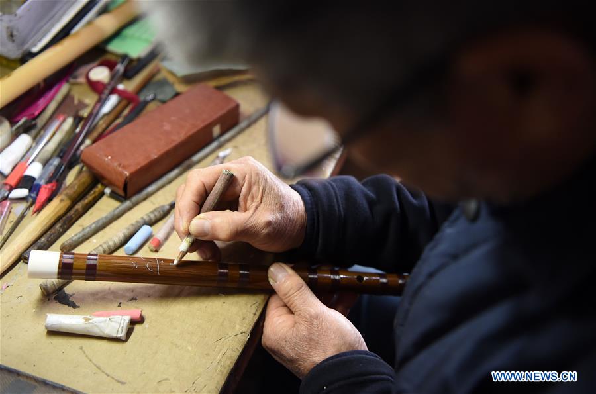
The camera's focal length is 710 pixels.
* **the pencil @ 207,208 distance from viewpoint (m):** 0.669
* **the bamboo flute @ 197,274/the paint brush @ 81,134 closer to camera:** bamboo flute
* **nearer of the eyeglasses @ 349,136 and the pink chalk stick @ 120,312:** eyeglasses
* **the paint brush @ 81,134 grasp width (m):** 0.009
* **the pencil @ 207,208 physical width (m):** 0.011
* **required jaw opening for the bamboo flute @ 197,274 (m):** 0.020
